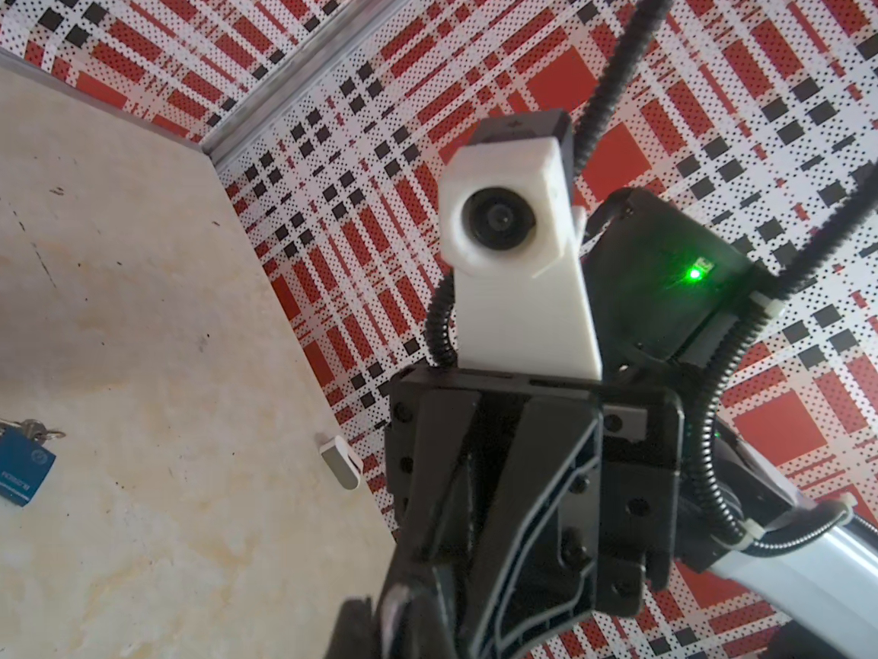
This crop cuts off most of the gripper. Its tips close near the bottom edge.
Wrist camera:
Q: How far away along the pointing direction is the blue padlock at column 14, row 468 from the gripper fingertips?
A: Approximately 19.7 cm.
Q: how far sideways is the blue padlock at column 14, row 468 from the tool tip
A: Left by 23.3 cm.
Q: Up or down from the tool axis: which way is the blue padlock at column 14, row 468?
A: Down.
